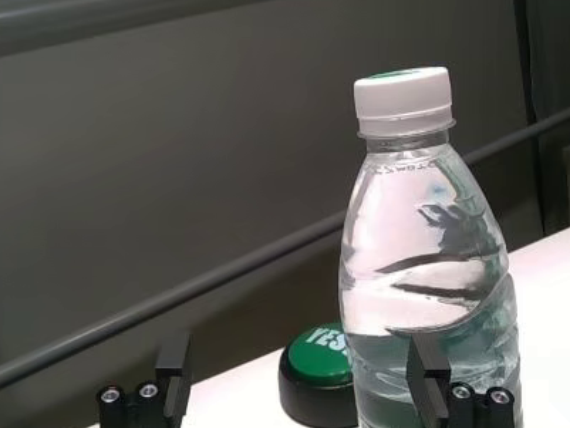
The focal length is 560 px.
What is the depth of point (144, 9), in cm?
59.9
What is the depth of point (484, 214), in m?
0.18
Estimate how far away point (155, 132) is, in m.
0.86
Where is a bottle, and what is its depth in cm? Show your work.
Pixel: (425, 262)
Edge pixels: (340, 289), (508, 275)
Apparent span = sqrt((508 - 340)^2 + (289 - 275)^2) = 169 px
Actual span: about 5.6 cm
Distance = focal length * actual span / apparent span = 560 * 5.6 / 169 = 18.6 cm
